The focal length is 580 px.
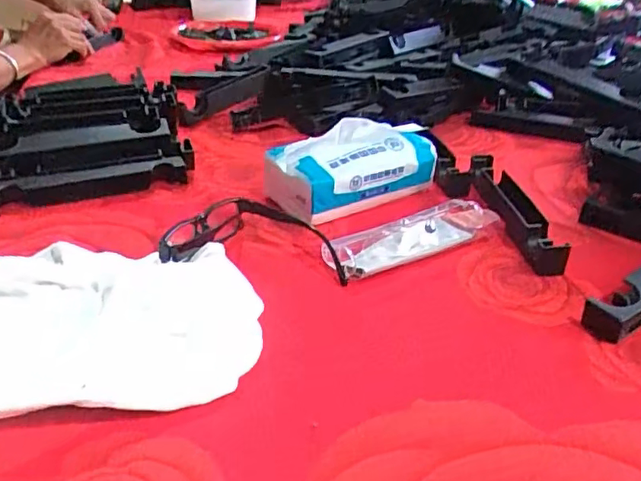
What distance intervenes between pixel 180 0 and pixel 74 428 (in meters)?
1.167

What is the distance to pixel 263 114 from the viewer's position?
766 millimetres

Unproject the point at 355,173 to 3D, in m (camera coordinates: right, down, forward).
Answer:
(0.033, -0.063, 0.543)

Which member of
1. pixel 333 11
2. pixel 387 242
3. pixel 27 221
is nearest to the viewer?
pixel 387 242

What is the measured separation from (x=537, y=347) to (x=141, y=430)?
0.267 meters

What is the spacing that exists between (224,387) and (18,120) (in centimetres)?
45.4

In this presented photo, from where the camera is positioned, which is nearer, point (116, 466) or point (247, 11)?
point (116, 466)

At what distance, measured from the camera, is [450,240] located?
52.0cm

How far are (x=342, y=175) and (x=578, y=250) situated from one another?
0.216 m

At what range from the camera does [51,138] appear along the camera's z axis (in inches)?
24.40

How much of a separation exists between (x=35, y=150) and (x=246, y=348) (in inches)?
14.54

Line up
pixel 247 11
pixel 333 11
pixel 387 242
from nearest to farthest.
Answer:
1. pixel 387 242
2. pixel 333 11
3. pixel 247 11

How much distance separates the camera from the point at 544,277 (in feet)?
1.545

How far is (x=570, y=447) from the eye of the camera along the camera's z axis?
333 mm

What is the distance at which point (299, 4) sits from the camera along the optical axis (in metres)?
1.441

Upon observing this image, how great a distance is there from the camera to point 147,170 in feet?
2.027

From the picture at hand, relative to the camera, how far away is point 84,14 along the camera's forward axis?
1061 millimetres

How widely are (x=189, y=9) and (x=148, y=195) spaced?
2.590 feet

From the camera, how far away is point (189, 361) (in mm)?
370

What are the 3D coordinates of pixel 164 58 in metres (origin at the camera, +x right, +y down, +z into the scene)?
(-0.296, -0.344, 1.094)

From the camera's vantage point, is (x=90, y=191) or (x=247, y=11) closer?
(x=90, y=191)

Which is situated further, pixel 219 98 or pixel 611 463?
pixel 219 98

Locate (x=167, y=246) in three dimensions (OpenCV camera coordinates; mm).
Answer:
(-115, 4, 435)
